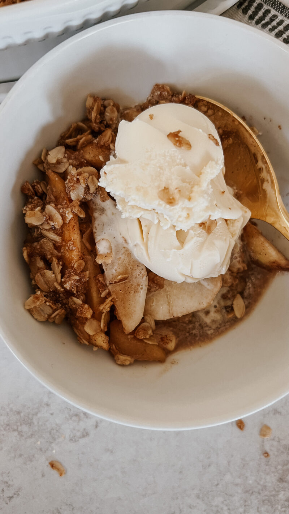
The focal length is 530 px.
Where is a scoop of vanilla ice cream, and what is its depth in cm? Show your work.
Pixel: (175, 193)
Edges: (150, 108), (198, 279)
Size in the image = √((198 − 150)² + (279 − 108)²) = 178 px
Physical size ≈ 6.2 cm
Depth = focal length × physical size ÷ size in the image = 530 × 6.2 ÷ 178 = 18.5 cm
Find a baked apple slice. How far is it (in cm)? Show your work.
Pixel: (118, 263)
Edges: (99, 188), (136, 325)
Size in the image = √((136 − 99)² + (325 − 188)²) = 142 px
Physical size ≈ 5.3 cm
Depth = focal length × physical size ÷ size in the image = 530 × 5.3 ÷ 142 = 19.8 cm
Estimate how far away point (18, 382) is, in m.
0.242
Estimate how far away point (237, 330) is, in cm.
21.6
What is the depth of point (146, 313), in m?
0.212
